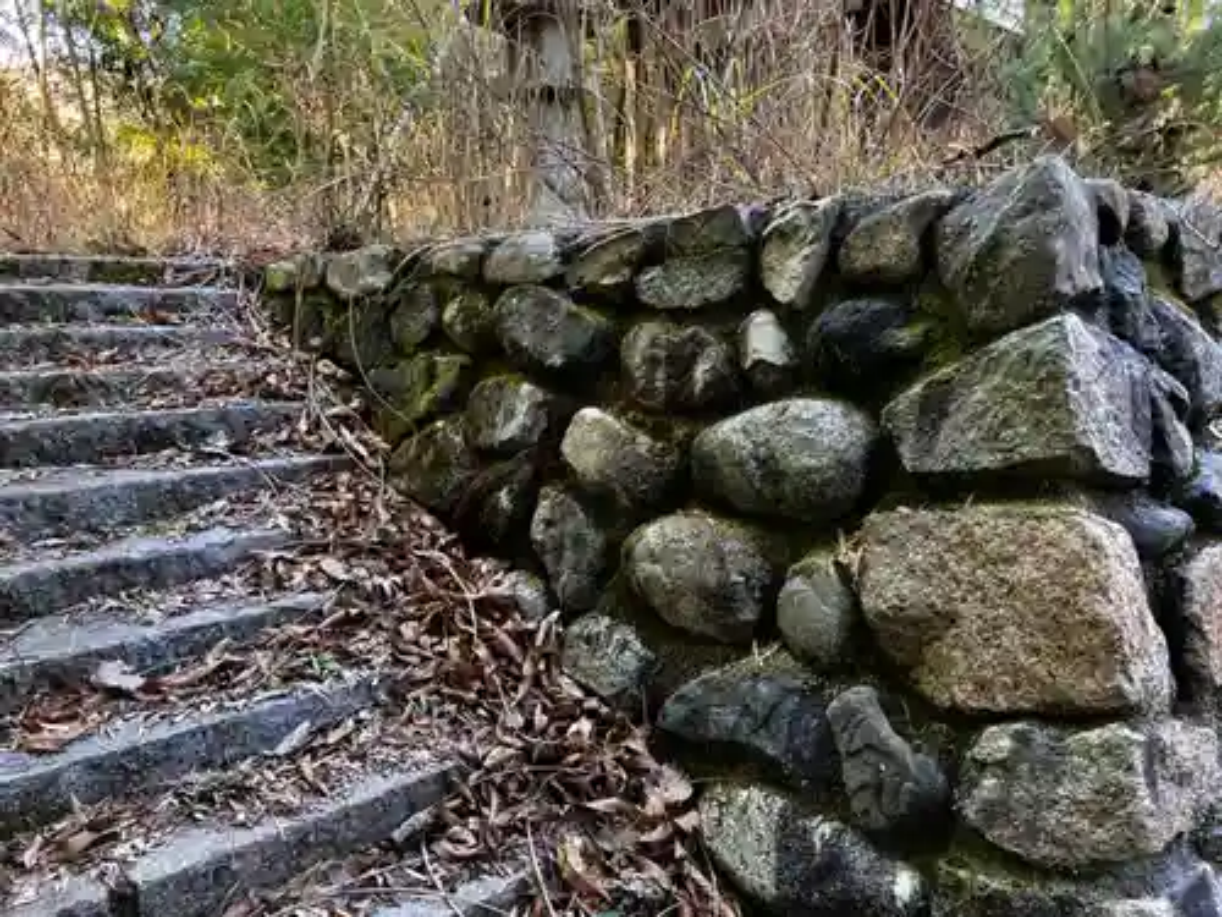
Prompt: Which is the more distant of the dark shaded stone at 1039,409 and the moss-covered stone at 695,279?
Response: As for the dark shaded stone at 1039,409 and the moss-covered stone at 695,279, the farther away is the moss-covered stone.

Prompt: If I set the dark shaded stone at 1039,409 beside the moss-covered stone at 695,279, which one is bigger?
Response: Looking at the dark shaded stone at 1039,409 and the moss-covered stone at 695,279, the one that is larger in reality is the dark shaded stone.

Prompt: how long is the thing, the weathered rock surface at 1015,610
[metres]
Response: Judging from the image, the weathered rock surface at 1015,610 is about 0.49 m long.

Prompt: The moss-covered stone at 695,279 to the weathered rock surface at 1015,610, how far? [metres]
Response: The weathered rock surface at 1015,610 lies at a distance from the moss-covered stone at 695,279 of about 0.89 m.

